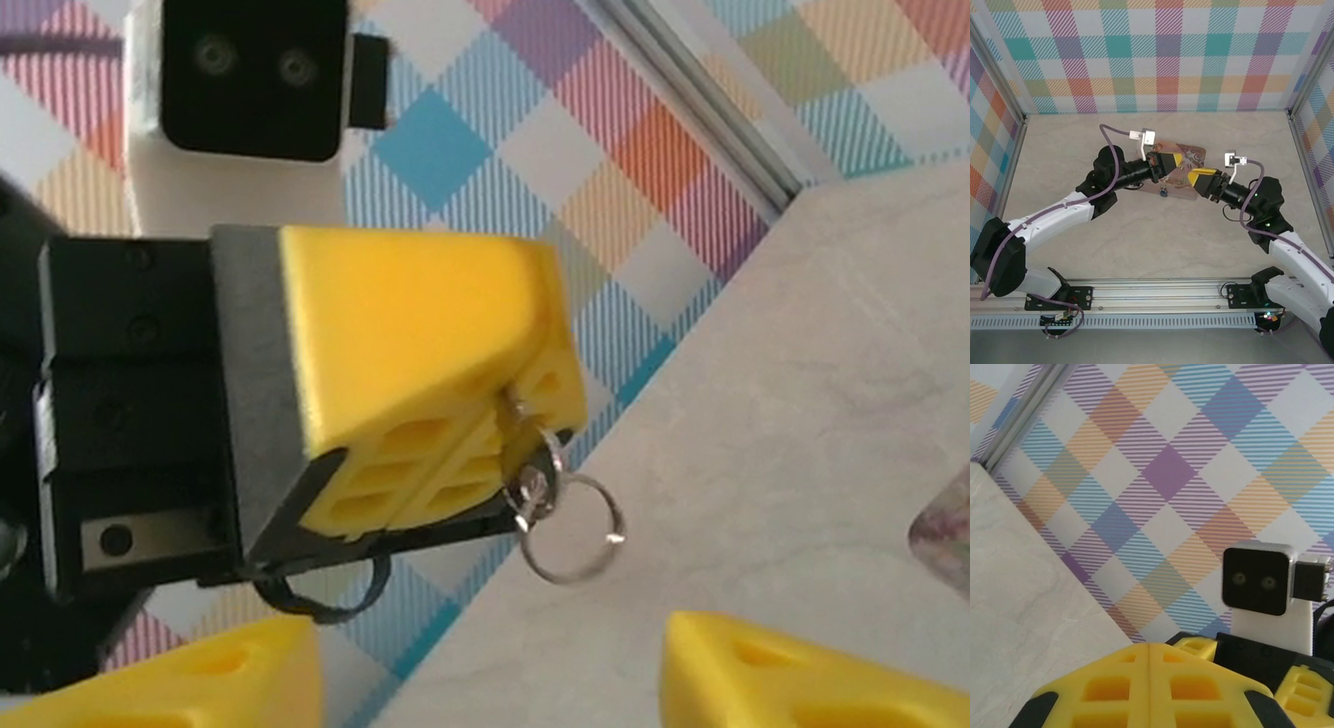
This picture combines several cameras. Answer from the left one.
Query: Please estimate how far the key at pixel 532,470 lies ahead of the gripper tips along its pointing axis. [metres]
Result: Approximately 0.035 metres.
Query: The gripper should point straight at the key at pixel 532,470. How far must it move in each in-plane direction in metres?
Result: The move is 0.007 metres right and 0.000 metres up.
